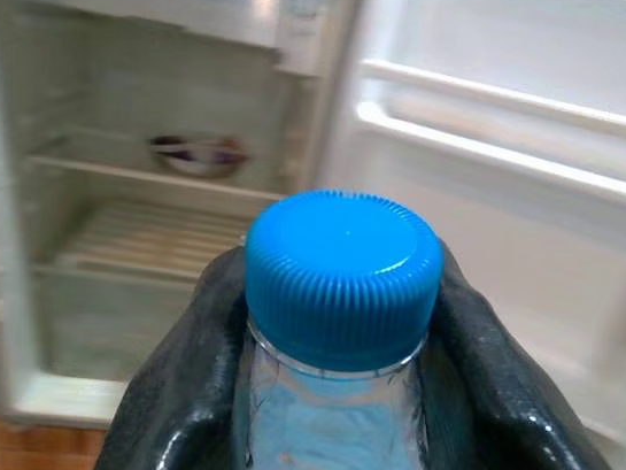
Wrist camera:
**How far is the spot at [61, 384] beyond the spot at [542, 23] as seen from the camera, in cm? Answer in JSON.**
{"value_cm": 40.7}

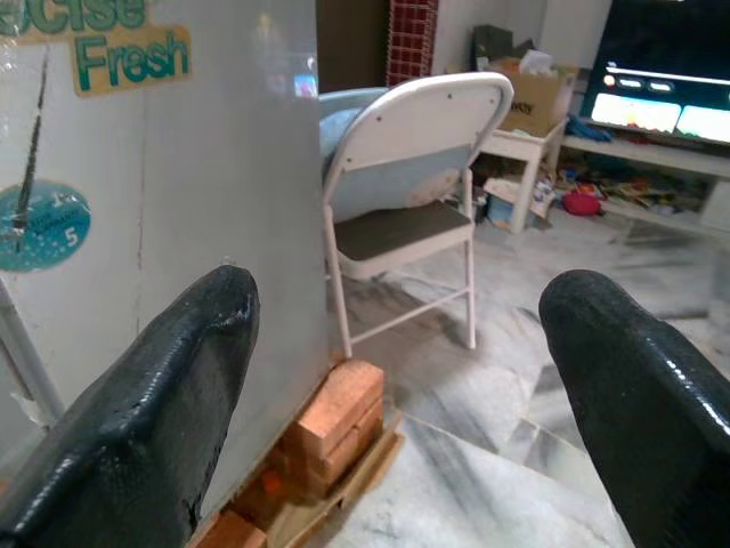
**How far is the spot at [264, 469] beyond the spot at [183, 303] as seen from the camera, in cm? Answer in JSON.**
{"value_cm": 85.7}

